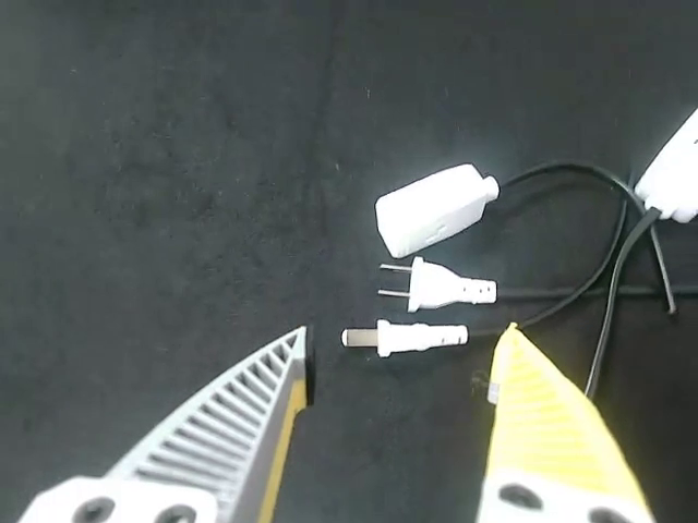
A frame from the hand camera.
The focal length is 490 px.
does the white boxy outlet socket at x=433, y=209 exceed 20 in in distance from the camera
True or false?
false
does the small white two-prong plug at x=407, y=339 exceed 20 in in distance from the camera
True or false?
false
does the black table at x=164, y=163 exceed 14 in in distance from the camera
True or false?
false
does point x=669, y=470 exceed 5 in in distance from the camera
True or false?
true
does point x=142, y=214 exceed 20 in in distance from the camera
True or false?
false
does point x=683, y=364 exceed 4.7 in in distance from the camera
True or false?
true
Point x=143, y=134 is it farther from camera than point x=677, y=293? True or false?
true
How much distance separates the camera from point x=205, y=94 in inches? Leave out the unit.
11
